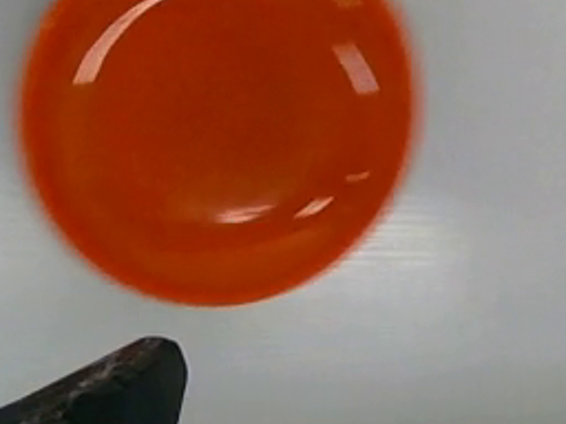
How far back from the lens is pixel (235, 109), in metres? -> 0.349 m.
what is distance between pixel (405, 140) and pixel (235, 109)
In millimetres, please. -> 71 mm.
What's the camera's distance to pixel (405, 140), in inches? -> 14.3 in.
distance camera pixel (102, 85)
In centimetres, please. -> 32.9 cm.
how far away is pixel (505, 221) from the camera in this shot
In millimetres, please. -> 417 mm.
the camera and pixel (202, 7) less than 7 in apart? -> No.
